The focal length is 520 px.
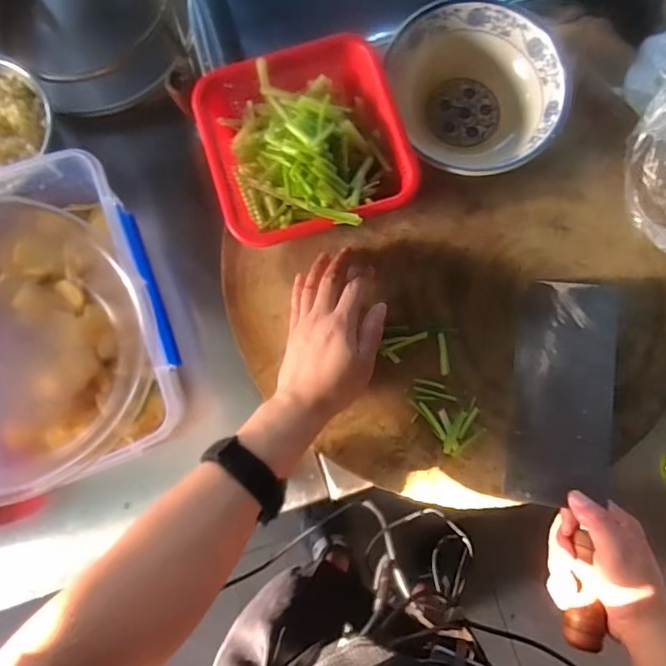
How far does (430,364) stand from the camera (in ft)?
1.644

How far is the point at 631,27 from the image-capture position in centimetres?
72.5

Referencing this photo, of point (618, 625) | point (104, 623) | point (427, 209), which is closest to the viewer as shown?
point (104, 623)

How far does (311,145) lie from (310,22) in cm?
32.1

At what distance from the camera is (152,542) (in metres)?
0.323

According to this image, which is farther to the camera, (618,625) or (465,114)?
(465,114)

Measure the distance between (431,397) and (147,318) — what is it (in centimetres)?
27.6

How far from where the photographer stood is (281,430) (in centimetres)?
39.7

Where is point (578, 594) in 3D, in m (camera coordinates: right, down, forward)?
(0.203, 0.217, 0.432)

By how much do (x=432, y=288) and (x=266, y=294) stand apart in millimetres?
165

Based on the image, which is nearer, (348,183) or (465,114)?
(348,183)

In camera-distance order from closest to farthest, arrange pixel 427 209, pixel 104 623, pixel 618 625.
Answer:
pixel 104 623 < pixel 618 625 < pixel 427 209

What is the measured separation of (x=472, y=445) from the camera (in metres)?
0.484

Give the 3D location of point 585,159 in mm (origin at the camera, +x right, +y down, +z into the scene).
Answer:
(257, -176, 531)

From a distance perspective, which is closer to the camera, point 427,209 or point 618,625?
point 618,625

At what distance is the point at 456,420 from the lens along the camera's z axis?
487 millimetres

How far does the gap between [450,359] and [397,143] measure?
0.208 metres

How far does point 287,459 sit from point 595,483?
0.911 feet

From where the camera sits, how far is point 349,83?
0.543 m

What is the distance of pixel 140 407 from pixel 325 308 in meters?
0.224

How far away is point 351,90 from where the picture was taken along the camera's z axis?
547mm

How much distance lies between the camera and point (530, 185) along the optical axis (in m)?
0.528

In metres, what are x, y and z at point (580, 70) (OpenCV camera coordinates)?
(0.262, -0.278, 0.551)
